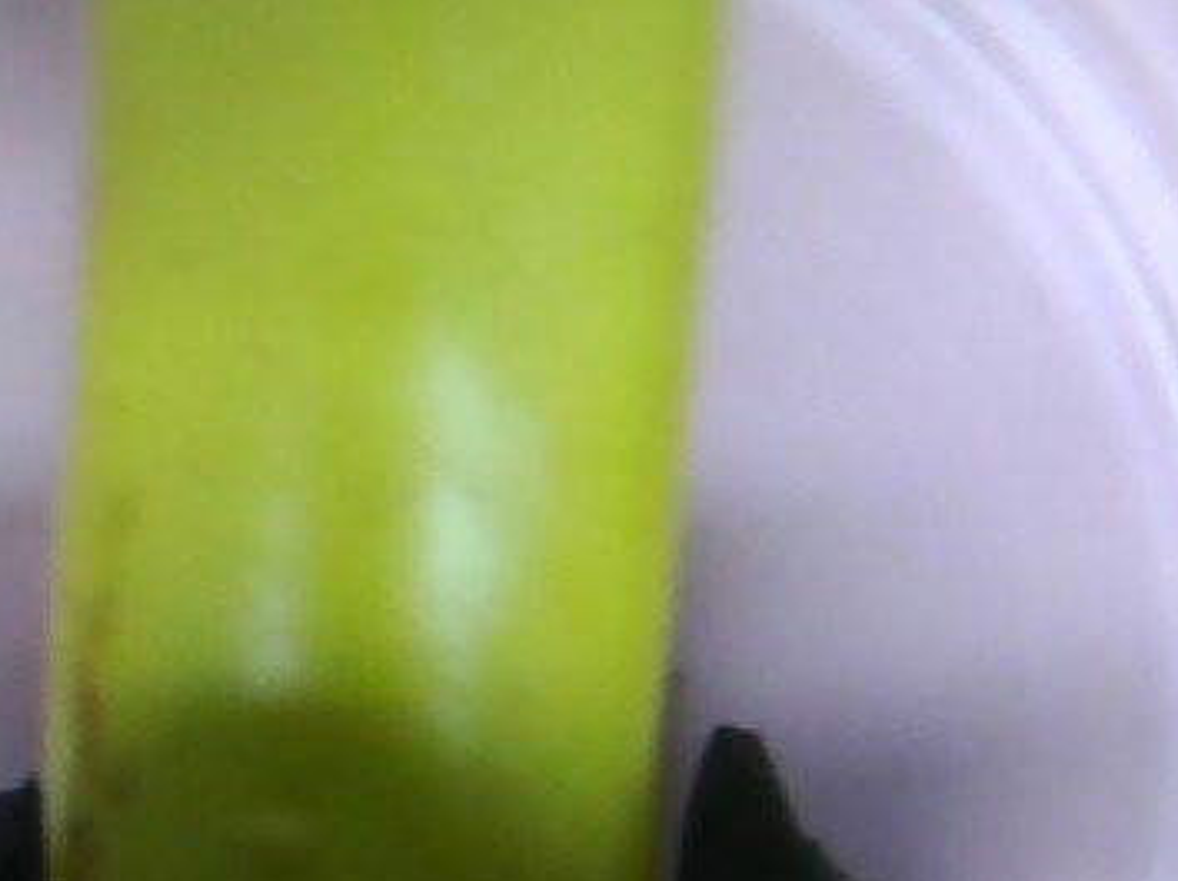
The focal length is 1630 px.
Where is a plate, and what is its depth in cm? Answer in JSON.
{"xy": [1079, 500], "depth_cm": 14.0}
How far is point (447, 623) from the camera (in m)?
0.09
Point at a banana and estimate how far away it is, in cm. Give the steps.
Pixel: (381, 500)
Endpoints: (54, 627), (667, 640)
Size in pixels = √((667 − 54)² + (640 − 627)²) = 613 px
Actual size ≈ 3.7 cm
Distance = focal length × actual size / size in pixels = 1630 × 3.7 / 613 = 9.8 cm
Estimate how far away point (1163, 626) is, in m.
0.14
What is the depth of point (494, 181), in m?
0.09
